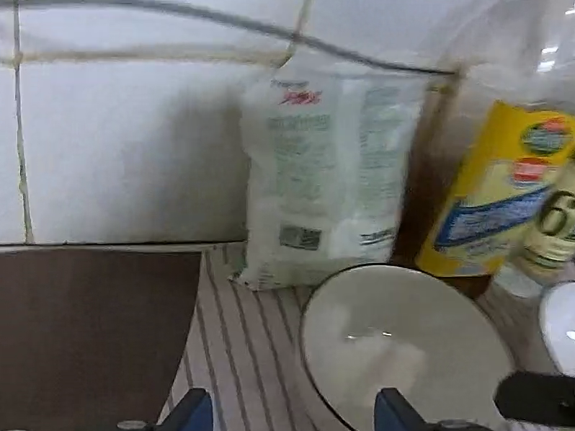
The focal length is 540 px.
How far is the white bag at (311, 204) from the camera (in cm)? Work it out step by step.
Actual size ≈ 13.8 cm
Opposite edges: (293, 285), (343, 64)
Size in pixels = √((343 − 293)² + (285 − 64)²) = 227 px
Depth = focal length × actual size / size in pixels = 540 × 13.8 / 227 = 32.8 cm
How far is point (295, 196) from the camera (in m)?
0.301
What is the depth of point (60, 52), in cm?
24.5
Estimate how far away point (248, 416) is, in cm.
28.2
